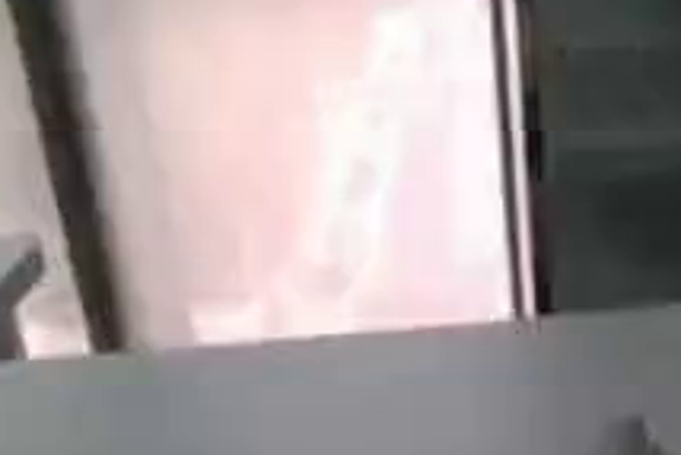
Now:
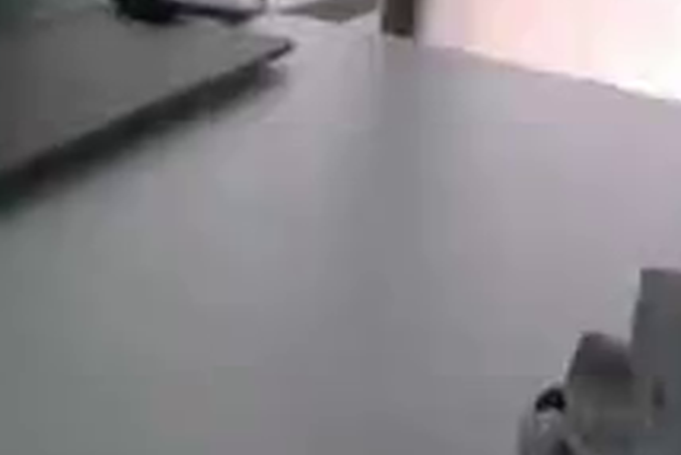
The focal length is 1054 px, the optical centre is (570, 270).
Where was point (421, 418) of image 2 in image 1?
out of view
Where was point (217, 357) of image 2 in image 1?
out of view
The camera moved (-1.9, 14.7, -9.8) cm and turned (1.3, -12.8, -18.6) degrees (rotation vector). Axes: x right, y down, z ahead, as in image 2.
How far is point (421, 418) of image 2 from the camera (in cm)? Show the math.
Match in image 1: out of view, so can't triangulate
Depth ≈ 27.0 cm
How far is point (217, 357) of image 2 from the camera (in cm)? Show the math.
Match in image 1: out of view, so can't triangulate
Depth ≈ 28.2 cm
